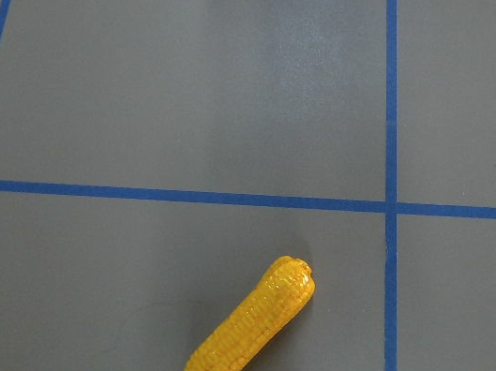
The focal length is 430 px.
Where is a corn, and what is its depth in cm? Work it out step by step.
Pixel: (283, 291)
Endpoints: (235, 308), (270, 339)
Size in pixels = sqrt((270 - 235)^2 + (339 - 308)^2) = 47 px
Physical size: about 3.5 cm
Distance = focal length * physical size / size in pixels = 430 * 3.5 / 47 = 32.0 cm
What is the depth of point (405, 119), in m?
0.403
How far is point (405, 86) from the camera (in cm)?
41.1
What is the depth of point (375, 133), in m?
0.401
